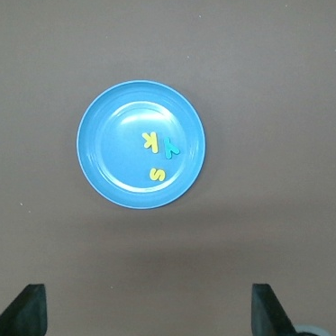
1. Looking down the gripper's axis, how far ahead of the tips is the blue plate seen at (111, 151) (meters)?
about 0.392 meters
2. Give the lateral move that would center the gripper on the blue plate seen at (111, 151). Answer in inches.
left: 3.4 inches
